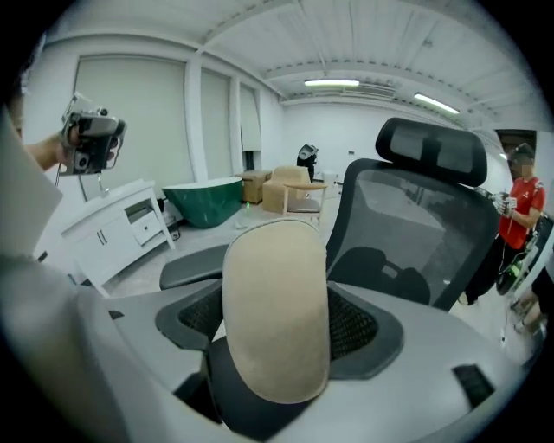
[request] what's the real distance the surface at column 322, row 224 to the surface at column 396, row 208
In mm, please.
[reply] 1595 mm
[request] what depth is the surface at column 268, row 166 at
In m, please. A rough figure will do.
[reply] 3.63 m
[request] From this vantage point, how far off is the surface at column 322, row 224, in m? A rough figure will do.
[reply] 1.86 m
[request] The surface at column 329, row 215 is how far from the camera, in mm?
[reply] 2100 mm
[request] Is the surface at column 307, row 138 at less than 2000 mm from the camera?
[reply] no
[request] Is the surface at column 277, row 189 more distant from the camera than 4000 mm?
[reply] no
